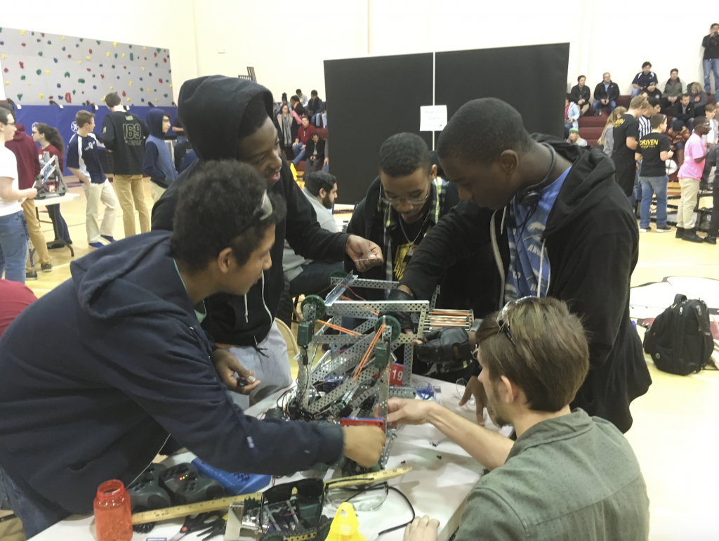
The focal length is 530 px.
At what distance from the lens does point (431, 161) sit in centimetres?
230

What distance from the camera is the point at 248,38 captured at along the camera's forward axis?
13.6 meters

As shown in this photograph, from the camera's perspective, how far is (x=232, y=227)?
1.11 m

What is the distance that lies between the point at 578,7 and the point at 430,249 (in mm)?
11088

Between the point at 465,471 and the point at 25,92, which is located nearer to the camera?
the point at 465,471

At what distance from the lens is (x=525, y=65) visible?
4.08m

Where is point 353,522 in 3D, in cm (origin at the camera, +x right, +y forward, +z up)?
(-1, 105, -50)

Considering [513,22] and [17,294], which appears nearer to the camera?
[17,294]

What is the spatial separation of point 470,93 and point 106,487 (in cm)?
392

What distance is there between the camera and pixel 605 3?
10688 millimetres

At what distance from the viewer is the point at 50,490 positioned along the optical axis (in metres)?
1.19

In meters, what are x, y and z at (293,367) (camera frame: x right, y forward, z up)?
(-0.45, 3.64, -0.67)

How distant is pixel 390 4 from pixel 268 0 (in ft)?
10.8

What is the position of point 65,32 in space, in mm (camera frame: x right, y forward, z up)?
(-6072, 10898, 4911)

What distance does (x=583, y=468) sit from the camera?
100cm

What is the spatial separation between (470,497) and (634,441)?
2.24m

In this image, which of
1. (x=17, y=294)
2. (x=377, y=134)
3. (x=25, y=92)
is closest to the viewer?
(x=17, y=294)

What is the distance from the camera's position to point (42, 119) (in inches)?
417

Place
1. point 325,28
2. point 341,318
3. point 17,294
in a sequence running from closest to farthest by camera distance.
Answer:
point 341,318 → point 17,294 → point 325,28

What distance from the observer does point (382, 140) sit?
181 inches

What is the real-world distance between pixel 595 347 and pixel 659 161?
21.0 feet

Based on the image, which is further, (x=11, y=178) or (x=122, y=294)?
(x=11, y=178)

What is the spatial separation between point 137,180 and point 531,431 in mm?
6300
